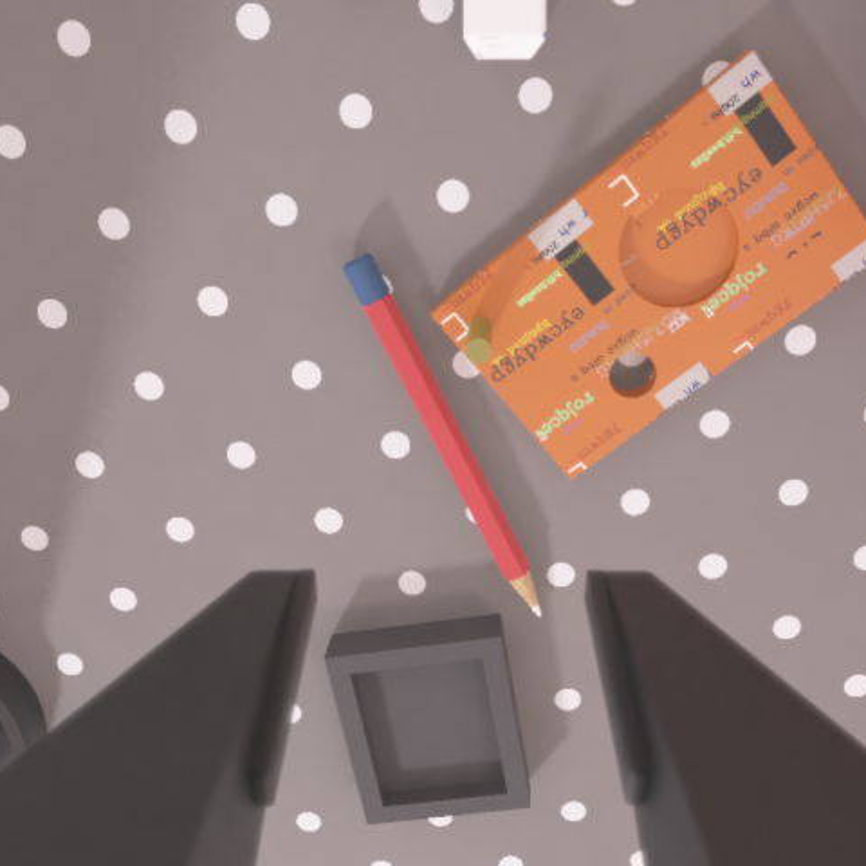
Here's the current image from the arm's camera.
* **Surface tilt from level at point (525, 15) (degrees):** 0
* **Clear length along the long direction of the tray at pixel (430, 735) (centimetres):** 6
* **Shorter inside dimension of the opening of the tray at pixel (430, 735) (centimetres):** 5
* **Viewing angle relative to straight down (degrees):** 21
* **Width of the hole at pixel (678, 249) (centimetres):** 4
